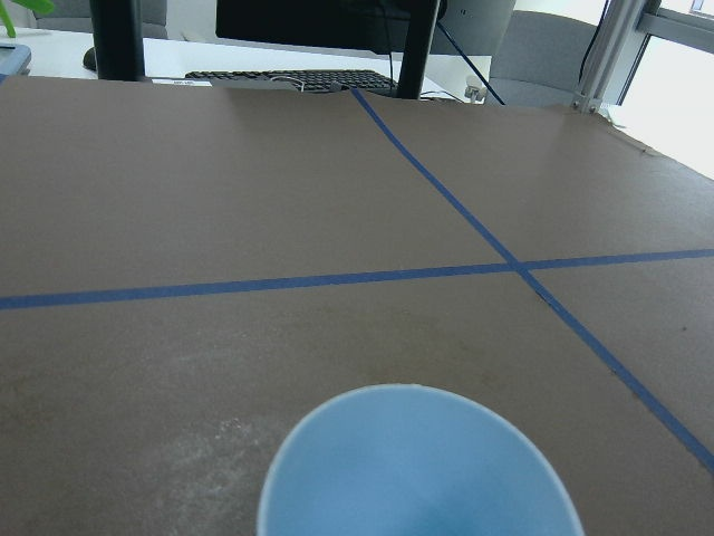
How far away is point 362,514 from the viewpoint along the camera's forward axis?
0.586ft

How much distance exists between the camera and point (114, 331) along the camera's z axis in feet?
0.876

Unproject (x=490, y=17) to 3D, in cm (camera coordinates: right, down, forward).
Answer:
(23.2, -43.3, 89.4)

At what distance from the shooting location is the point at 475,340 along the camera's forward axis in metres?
0.309

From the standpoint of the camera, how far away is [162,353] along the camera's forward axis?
259mm

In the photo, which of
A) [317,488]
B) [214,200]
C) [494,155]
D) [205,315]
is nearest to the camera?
[317,488]

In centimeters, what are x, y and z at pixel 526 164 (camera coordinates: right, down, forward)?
(18.9, -11.3, 57.5)

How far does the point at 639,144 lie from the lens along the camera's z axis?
0.715m

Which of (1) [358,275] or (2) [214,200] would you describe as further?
(2) [214,200]

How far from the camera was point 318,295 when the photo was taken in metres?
0.320

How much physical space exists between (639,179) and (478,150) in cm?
19.3

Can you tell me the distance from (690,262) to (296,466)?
41.9 cm

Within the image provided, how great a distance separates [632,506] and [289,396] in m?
0.163

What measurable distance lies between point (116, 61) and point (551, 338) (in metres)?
0.760

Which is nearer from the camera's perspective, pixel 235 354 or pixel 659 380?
pixel 235 354

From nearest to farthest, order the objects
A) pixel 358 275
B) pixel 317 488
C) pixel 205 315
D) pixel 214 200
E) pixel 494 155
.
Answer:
pixel 317 488, pixel 205 315, pixel 358 275, pixel 214 200, pixel 494 155

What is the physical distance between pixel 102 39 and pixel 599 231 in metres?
0.737

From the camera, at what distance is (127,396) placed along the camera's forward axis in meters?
0.234

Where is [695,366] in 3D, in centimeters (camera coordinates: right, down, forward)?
(21.2, 6.3, 32.1)

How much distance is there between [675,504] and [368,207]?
11.26 inches

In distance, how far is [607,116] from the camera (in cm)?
79.9

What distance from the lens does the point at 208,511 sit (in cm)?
19.7

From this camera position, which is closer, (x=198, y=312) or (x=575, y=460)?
(x=575, y=460)
